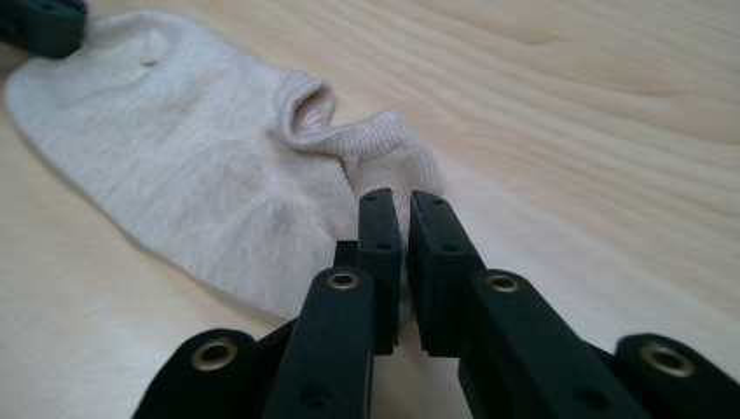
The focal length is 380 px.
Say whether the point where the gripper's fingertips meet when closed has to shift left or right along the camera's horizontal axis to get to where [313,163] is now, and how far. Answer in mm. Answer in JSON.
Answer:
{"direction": "left", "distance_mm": 26}

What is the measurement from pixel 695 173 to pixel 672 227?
2.6 centimetres

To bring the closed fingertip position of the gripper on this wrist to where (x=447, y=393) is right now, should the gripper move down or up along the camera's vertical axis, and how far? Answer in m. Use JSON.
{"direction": "down", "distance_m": 0.040}

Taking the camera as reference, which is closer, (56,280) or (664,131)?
(56,280)

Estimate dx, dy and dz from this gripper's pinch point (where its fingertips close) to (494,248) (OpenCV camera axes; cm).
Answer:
(2.9, 0.5, 0.2)

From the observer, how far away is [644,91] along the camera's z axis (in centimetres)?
14.7

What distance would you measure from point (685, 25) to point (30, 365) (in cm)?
26.9

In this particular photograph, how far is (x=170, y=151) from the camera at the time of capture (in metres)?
0.119

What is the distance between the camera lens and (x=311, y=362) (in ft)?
0.171

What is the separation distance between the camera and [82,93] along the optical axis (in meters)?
0.141

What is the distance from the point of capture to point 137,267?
11.3 cm

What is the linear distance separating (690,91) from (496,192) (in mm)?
95

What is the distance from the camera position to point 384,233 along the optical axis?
3.26 inches

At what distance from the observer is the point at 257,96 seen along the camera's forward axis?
0.439ft

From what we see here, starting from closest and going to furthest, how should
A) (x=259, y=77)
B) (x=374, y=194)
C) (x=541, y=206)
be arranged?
(x=374, y=194), (x=541, y=206), (x=259, y=77)

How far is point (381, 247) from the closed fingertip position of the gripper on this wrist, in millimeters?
34

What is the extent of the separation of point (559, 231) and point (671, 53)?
10.7 centimetres

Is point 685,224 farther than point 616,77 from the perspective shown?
No

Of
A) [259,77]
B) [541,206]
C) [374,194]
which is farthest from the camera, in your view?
[259,77]

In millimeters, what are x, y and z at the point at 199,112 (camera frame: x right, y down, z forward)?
(-58, -33, 130)

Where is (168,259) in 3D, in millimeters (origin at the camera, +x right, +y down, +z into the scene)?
(-54, 13, 101)

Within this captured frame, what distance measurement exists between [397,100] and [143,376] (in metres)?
0.119

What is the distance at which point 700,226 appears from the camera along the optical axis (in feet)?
0.384

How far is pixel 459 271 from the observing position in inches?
2.90

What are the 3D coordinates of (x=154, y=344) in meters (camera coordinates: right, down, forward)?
(-0.058, 0.037, 0.102)

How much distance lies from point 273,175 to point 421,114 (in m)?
0.063

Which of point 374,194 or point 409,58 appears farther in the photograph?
point 409,58
